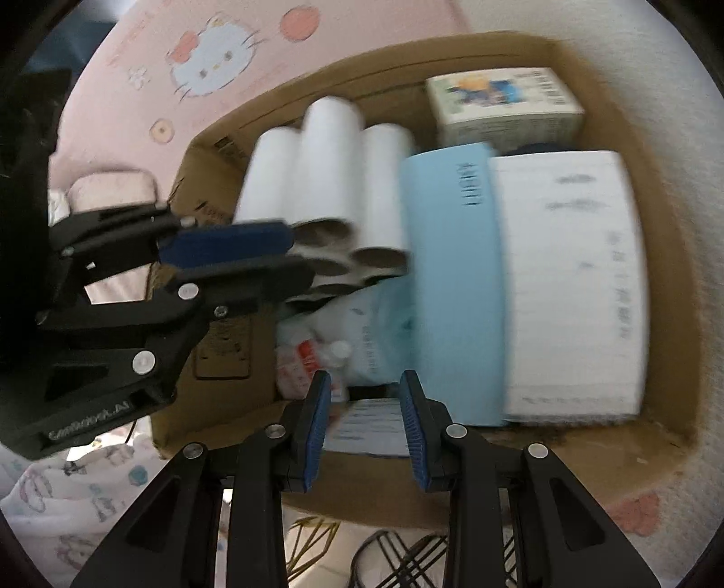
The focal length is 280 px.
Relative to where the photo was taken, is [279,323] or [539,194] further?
[279,323]

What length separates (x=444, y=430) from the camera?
7.4cm

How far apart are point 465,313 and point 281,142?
16.4cm

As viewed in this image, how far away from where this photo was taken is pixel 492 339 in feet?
0.420

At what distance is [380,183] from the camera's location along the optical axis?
15.8cm

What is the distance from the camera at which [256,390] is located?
22.6cm

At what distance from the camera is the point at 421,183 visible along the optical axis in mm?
148

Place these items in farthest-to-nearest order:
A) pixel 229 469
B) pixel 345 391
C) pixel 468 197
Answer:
pixel 345 391, pixel 468 197, pixel 229 469

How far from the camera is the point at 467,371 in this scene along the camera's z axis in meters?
0.135

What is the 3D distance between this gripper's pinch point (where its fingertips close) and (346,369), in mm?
85

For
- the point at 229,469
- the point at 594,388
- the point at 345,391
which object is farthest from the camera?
the point at 345,391

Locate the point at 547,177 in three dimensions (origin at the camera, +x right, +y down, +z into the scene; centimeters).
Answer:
(9.6, -6.5, 10.9)

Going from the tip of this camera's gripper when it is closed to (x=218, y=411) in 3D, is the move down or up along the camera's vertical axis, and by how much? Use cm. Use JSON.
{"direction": "down", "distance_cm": 5.0}

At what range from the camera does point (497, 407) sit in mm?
126

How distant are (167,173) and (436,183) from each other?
24.34 inches

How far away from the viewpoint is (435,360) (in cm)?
14.4

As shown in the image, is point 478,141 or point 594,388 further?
point 478,141

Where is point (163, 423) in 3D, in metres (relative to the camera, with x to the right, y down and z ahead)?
(-0.138, 0.083, 0.143)

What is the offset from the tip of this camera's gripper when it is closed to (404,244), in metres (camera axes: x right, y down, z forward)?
(0.023, -0.070, 0.026)

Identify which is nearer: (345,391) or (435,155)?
(435,155)

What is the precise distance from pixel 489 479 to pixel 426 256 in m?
0.117

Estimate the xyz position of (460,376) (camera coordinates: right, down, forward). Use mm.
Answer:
(52, 38, 137)

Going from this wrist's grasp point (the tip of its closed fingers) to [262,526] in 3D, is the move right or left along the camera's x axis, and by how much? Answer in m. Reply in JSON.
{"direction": "left", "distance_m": 0.022}

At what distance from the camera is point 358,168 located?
0.158 meters

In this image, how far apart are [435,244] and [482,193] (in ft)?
0.127

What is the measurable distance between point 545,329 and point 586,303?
0.085 ft

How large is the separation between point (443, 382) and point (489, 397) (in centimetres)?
2.7
